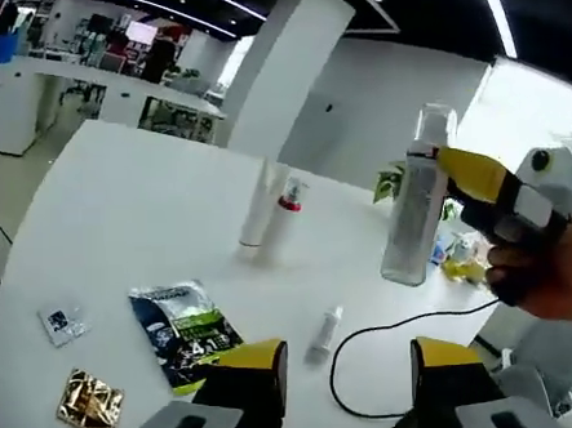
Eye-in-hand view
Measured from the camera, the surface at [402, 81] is 2.75 m away.
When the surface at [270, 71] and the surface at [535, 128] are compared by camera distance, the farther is the surface at [270, 71].
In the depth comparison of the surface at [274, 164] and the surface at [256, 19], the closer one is the surface at [274, 164].
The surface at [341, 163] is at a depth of 3.29 m.
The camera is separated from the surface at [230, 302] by 0.39 m.
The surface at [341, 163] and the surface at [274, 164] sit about 2.98 m from each other.
